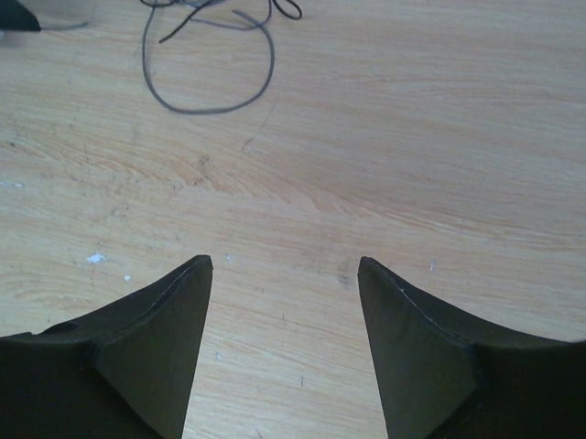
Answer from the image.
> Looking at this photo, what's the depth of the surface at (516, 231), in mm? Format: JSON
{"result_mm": 292}
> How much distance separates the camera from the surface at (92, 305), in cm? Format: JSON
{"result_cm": 31.4}
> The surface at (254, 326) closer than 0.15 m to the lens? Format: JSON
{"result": false}
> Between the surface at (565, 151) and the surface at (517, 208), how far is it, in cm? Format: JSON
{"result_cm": 6.7}
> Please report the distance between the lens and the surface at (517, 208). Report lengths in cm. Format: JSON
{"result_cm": 29.5}
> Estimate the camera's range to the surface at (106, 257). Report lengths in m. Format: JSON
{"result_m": 0.319}
